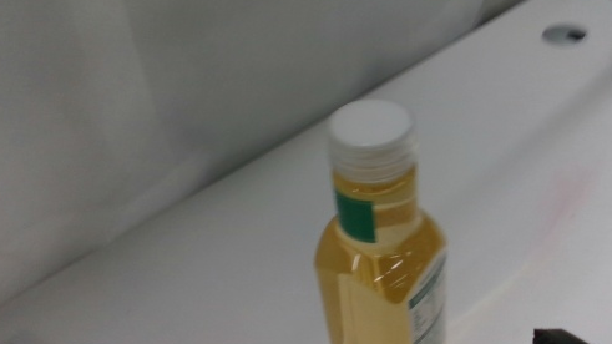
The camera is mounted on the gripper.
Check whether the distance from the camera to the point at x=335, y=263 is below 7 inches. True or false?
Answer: False.
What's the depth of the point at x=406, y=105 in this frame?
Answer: 542 millimeters.
